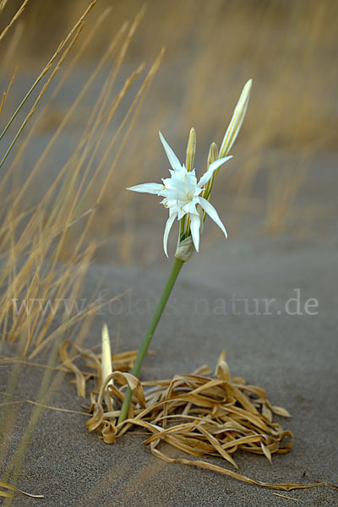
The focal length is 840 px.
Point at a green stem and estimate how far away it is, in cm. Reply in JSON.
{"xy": [150, 333], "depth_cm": 134.5}
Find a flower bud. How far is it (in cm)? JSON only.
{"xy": [191, 149], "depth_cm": 126.3}
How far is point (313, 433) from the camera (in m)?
1.605
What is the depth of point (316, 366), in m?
1.942
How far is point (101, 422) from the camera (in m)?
1.428
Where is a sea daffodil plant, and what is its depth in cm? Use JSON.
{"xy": [187, 211], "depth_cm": 121.0}
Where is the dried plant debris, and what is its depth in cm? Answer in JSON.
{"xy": [188, 414], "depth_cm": 151.8}
